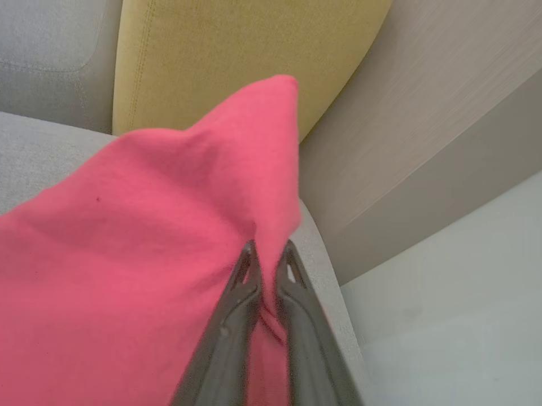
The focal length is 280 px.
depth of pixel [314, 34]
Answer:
35.6 centimeters
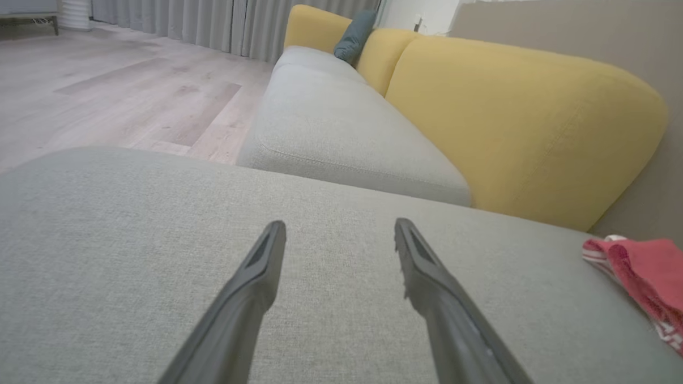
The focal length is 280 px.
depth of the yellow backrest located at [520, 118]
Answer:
65.6 centimeters
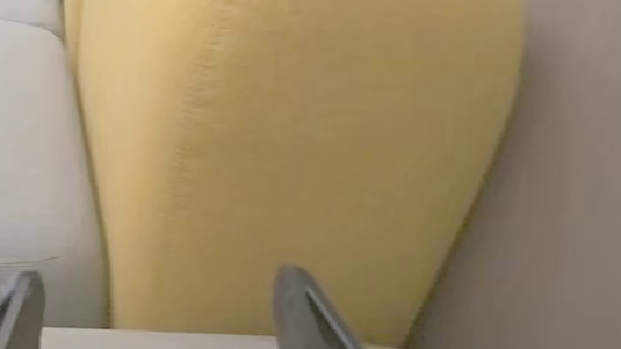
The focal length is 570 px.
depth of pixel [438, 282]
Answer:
64.0 centimeters
